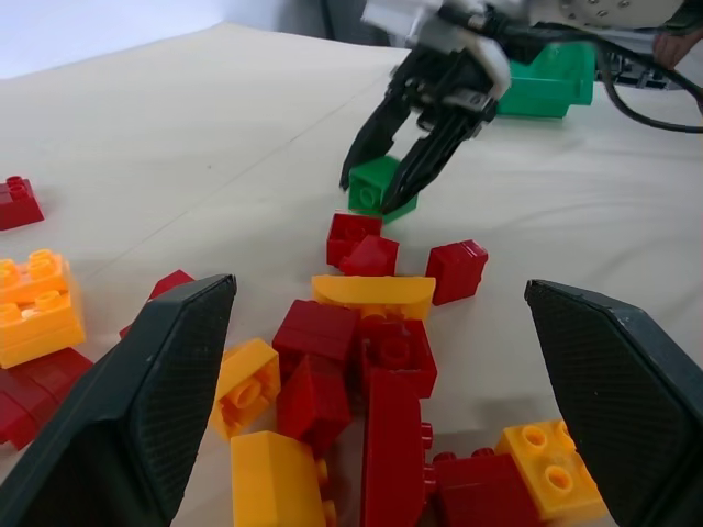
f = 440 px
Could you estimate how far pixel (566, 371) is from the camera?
Close to 85 mm.
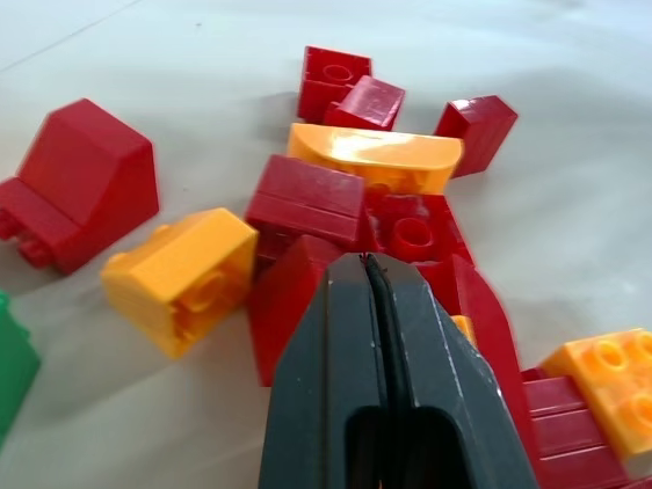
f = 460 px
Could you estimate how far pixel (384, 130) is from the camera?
Close to 178 mm.
